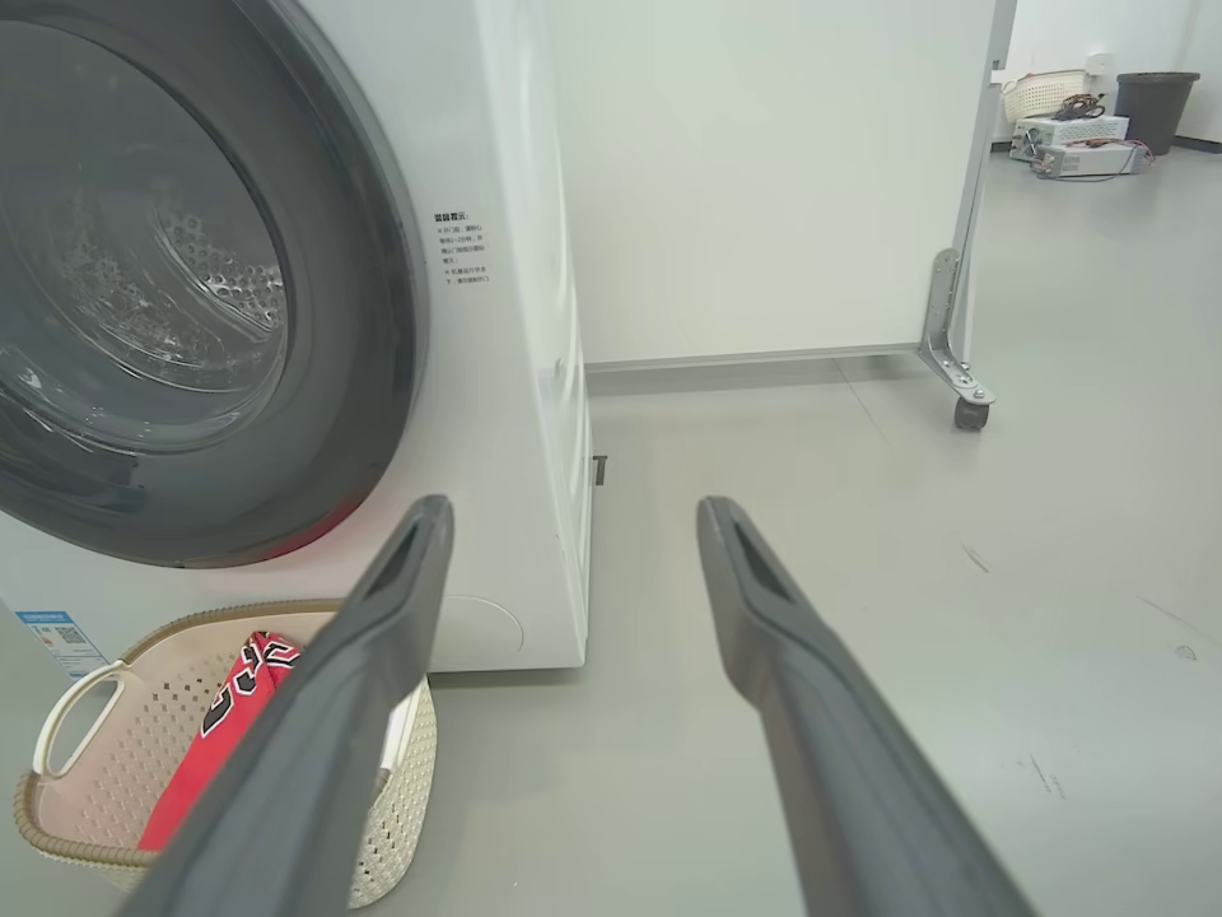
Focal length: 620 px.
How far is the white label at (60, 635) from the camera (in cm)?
67.5
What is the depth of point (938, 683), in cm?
59.2
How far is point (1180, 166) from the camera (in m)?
2.17
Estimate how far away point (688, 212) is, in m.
0.94
